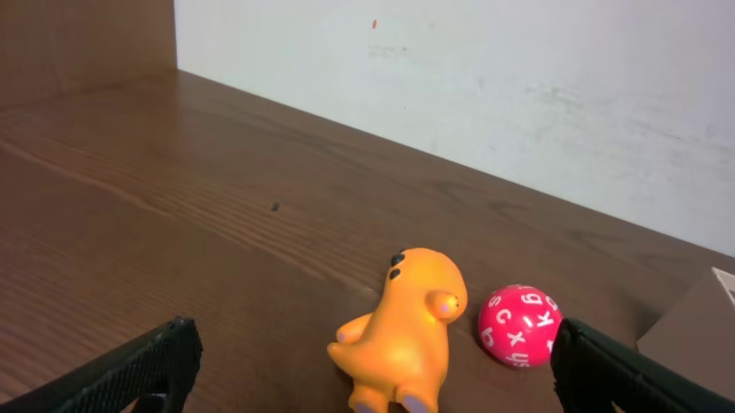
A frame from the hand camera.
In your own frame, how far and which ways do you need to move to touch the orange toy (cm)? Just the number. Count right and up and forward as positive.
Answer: (+1.3, -10.1, +9.1)
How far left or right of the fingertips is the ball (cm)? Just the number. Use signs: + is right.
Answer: +11.3
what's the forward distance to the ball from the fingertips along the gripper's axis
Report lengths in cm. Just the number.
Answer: 14.4
